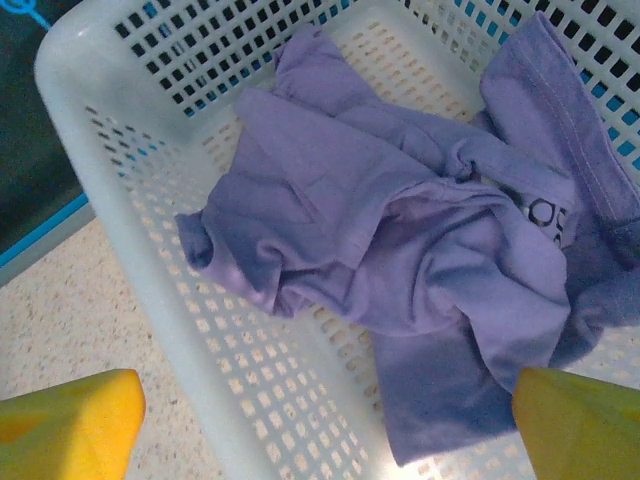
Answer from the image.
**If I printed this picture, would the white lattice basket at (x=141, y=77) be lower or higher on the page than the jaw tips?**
higher

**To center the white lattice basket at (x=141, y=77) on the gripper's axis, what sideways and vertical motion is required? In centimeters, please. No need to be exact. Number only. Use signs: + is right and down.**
[-12, -6]

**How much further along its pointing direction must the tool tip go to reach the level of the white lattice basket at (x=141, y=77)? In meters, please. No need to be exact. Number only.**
0.20

